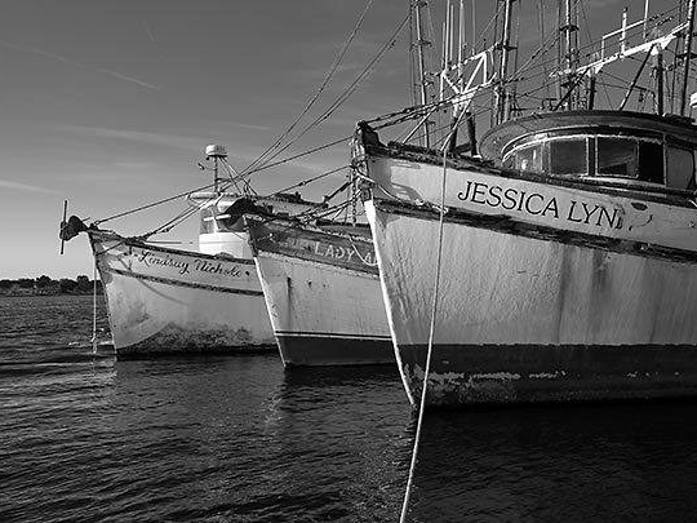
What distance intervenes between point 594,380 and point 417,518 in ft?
15.5

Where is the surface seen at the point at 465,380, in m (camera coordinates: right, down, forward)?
(1.78, 1.81, 8.75)

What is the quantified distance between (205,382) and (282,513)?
794 centimetres

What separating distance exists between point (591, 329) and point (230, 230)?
573 inches

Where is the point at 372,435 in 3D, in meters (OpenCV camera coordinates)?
(0.35, 2.52, 8.34)

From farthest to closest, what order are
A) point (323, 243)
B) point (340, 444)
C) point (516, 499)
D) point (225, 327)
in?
point (225, 327) > point (323, 243) > point (340, 444) > point (516, 499)

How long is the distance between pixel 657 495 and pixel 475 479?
1.84 meters

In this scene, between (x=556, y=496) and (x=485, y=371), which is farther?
(x=485, y=371)

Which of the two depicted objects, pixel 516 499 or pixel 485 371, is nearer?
pixel 516 499

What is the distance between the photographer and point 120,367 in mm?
15975

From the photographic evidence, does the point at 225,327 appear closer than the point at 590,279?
No

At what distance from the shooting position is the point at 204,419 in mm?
9607

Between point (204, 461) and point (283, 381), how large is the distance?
19.6ft

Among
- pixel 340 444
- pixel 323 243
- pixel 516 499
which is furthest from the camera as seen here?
pixel 323 243

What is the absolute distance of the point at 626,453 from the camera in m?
7.08

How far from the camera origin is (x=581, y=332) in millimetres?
8672

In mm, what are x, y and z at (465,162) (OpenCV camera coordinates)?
(1684, -1432, 8276)

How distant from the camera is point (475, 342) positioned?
858cm

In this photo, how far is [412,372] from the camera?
8742 millimetres

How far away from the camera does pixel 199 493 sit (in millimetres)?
6237

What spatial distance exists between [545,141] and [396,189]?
2.96m

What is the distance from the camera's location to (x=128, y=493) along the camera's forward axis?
630 centimetres

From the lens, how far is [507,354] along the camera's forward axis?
28.4ft
